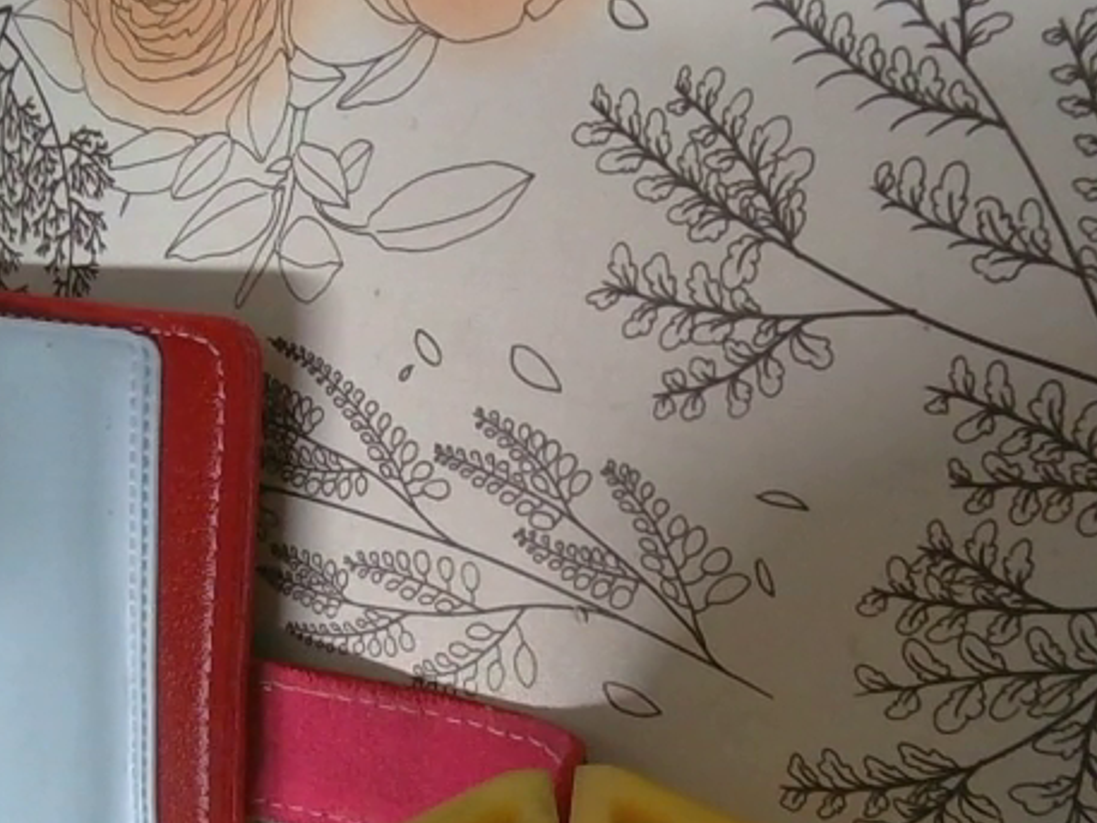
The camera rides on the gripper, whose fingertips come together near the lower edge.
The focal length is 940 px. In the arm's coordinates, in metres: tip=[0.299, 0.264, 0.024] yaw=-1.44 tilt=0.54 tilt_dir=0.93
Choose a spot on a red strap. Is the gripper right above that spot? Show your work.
Red strap: pixel (354, 754)
Where the gripper would land: (597, 777)
Gap right in the image ≈ -0.030 m
Gap up in the image ≈ -0.001 m
Image right, in the arm's axes = (cos(yaw), sin(yaw)) = (cos(-1.44), sin(-1.44)) = (0.130, -0.991)
Image up, in the arm's axes = (-sin(yaw), cos(yaw)) = (0.991, 0.130)
Move = gap right × image right + gap up × image up = -0.030 × (0.130, -0.991) + (-0.001) × (0.991, 0.130) = (-0.005, 0.030) m
Goal = tip + move = (0.299, 0.264) + (-0.005, 0.030) = (0.294, 0.294) m
Distance to move = √((-0.005)² + 0.030²) = 0.030 m
Lined up (within 0.02 m)? 0.030 ≥ 0.02, so no
